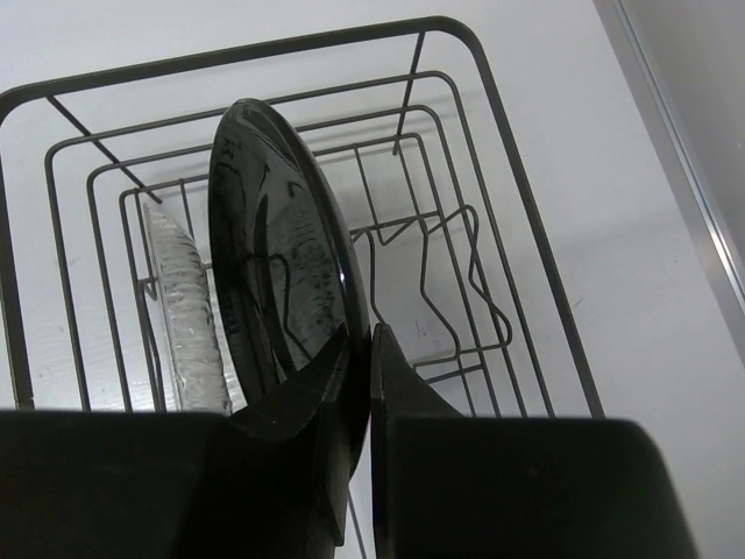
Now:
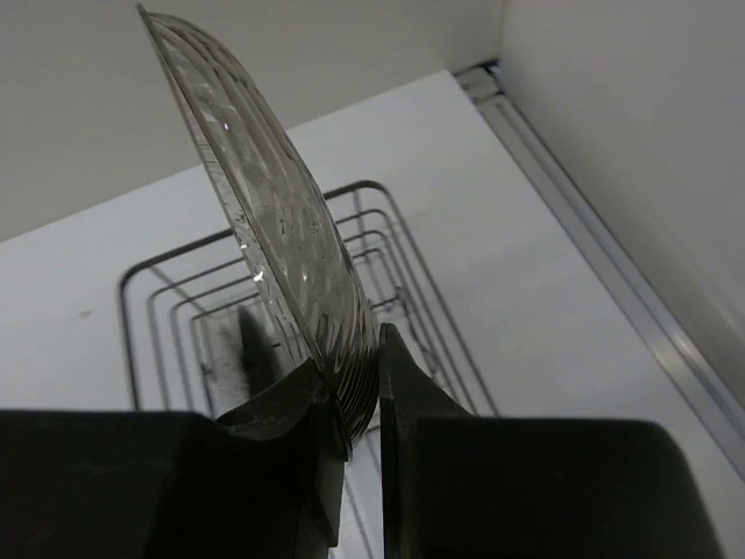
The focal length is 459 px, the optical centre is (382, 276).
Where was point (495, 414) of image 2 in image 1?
[546, 386]
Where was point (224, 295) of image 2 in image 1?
[172, 165]
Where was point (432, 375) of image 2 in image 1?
[472, 325]
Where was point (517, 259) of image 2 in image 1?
[600, 180]
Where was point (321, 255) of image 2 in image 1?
moved
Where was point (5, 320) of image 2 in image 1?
out of view
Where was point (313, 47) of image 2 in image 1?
out of view
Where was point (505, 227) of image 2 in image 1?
[591, 132]
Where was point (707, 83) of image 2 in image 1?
out of view
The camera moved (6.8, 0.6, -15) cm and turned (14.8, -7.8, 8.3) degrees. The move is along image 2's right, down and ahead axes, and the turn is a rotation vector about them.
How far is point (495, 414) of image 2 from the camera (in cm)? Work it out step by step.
Same point in image 1: (546, 386)
Lens distortion: small
Corrected for the turn = (546, 386) rotated by (-14.8, 7.8, -8.3) degrees = (668, 500)
Shift in x = 668 − 495 = 173 px
Pixels from centre = 668 − 382 = 286 px
Depth = (focal length × move right − pixels from centre × move ahead) ÷ shift = (459 × 6.8 − 286 × (-15)) ÷ 173 = (3121.2 − (-4290)) ÷ 173 = 7411.2 ÷ 173 = 42.8 cm
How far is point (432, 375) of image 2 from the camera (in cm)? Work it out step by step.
Same point in image 1: (472, 325)
Lens distortion: small
Corrected for the turn = (472, 325) rotated by (-14.8, 7.8, -8.3) degrees = (563, 435)
Shift in x = 563 − 432 = 131 px
Pixels from centre = 563 − 382 = 181 px
Depth = (focal length × move right − pixels from centre × move ahead) ÷ shift = (459 × 6.8 − 181 × (-15)) ÷ 131 = (3121.2 − (-2715)) ÷ 131 = 5836.2 ÷ 131 = 44.6 cm
